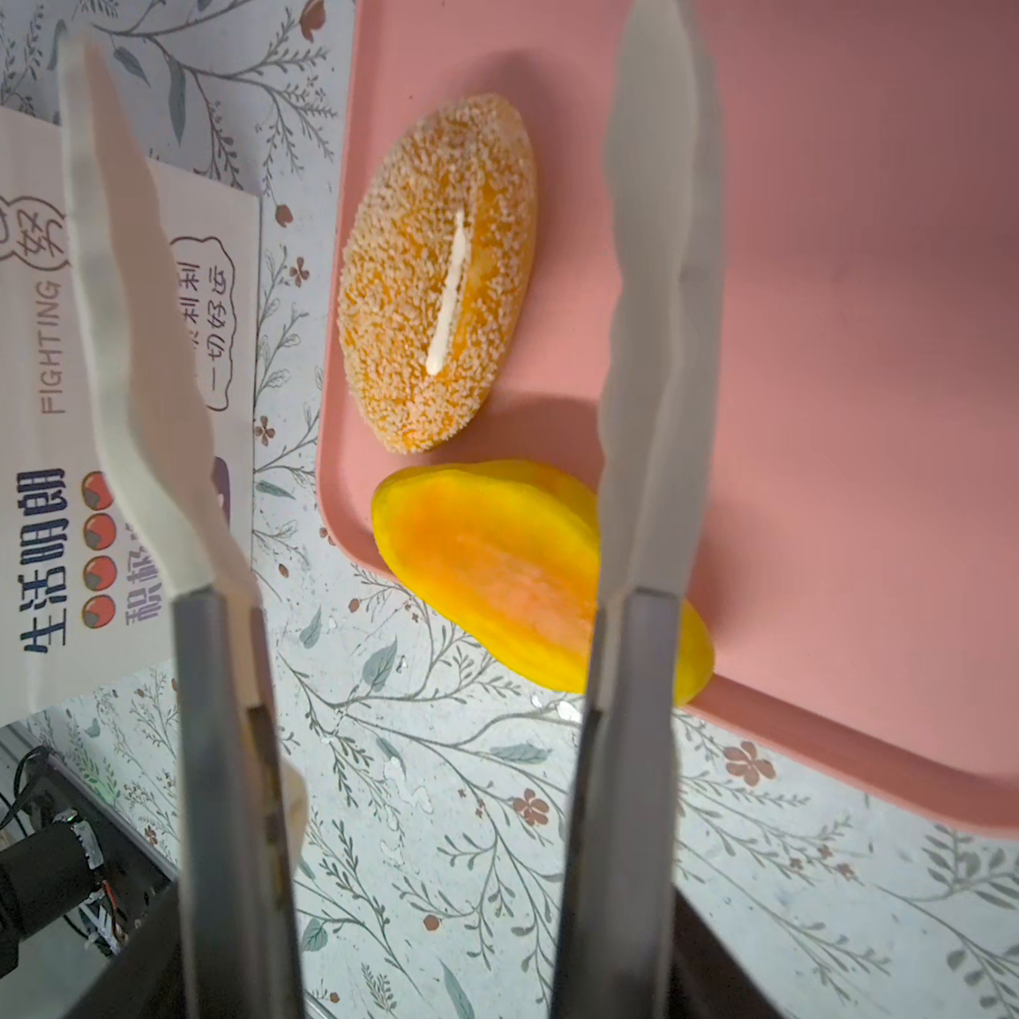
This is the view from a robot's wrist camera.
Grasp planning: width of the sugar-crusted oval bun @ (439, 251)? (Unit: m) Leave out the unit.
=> 0.060
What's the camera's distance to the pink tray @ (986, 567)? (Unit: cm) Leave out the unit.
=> 15.3
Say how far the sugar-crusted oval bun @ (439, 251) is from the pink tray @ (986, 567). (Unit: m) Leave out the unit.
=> 0.169
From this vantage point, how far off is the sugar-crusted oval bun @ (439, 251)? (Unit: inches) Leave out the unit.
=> 7.1
